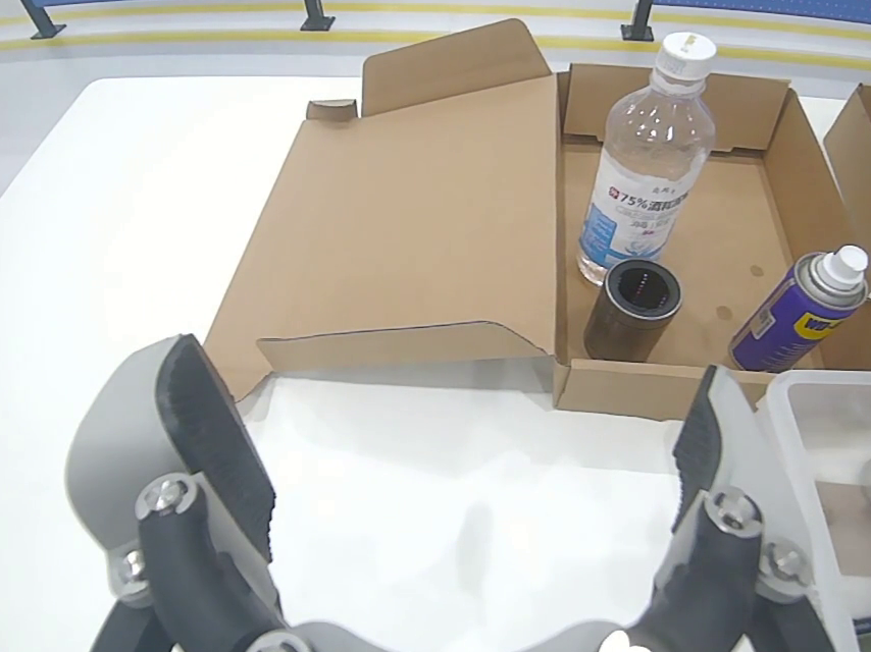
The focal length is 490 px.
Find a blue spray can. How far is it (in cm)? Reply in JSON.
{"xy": [820, 288], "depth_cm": 28.0}
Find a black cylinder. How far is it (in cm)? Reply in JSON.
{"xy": [639, 300], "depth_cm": 33.7}
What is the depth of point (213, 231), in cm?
45.1
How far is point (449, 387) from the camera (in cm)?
36.1
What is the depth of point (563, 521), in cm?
31.1
